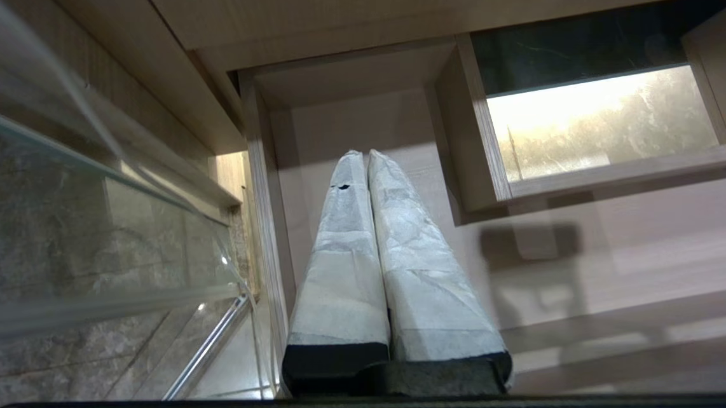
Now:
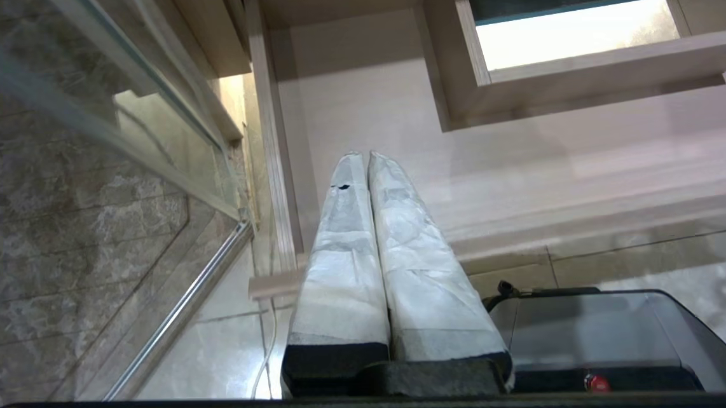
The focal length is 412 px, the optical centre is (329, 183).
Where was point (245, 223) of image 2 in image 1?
[244, 297]
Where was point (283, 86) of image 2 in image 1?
[284, 174]
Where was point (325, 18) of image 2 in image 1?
[329, 98]
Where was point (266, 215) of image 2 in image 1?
[265, 283]
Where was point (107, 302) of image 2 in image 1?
[101, 379]
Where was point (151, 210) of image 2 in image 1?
[149, 279]
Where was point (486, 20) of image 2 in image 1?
[498, 94]
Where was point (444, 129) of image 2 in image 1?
[457, 222]
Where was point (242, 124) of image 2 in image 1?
[241, 188]
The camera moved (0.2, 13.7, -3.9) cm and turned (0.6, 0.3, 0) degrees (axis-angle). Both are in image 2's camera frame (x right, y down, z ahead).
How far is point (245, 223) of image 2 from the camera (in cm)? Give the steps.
Same point in image 1: (244, 297)
Lens distortion: small
Without the rotation = (244, 297) rotated by (-0.6, -0.3, 0) degrees = (241, 302)
Disparity in y = 302 - 223 = 79 px
Pixels from centre = 302 - 183 = 119 px
Depth = (focal length · move down - pixels from centre · move ahead) / disparity = (412 · 13.7 - 119 · (-3.9)) / 79 = (5644.4 - (-464.1)) / 79 = 6108.5 / 79 = 77.3 cm
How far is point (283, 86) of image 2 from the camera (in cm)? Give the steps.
Same point in image 1: (284, 174)
Lens distortion: small
Without the rotation = (284, 174) rotated by (-0.6, -0.3, 0) degrees = (282, 178)
Disparity in y = 178 - 86 = 92 px
Pixels from centre = 178 - 183 = -5 px
Depth = (focal length · move down - pixels from centre · move ahead) / disparity = (412 · 13.7 - (-5) · (-3.9)) / 92 = (5644.4 - 19.5) / 92 = 5624.9 / 92 = 61.1 cm
